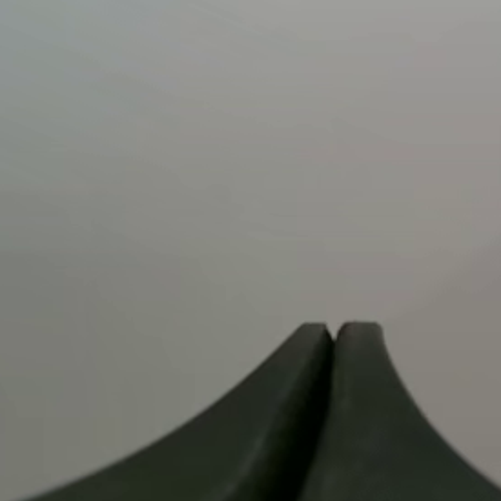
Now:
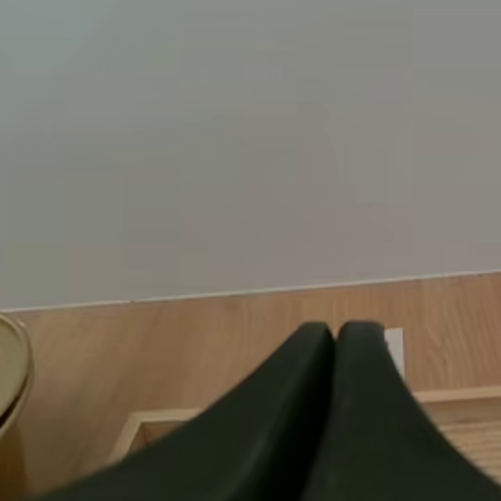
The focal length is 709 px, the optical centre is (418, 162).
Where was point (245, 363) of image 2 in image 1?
out of view
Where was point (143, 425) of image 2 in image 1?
out of view
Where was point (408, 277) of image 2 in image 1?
out of view
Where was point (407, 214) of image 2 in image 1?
out of view
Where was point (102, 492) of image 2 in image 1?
on the gripper
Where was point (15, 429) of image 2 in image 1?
out of view
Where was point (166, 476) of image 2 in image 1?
on the gripper
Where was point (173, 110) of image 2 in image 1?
out of view
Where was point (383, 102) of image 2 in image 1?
out of view
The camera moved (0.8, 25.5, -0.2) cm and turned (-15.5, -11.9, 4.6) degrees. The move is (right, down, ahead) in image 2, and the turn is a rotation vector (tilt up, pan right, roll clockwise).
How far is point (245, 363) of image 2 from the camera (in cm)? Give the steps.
In image 1: out of view, so can't triangulate
Estimated depth ≈ 41.7 cm
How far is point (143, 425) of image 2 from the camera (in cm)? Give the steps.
In image 1: out of view, so can't triangulate
Estimated depth ≈ 34.4 cm
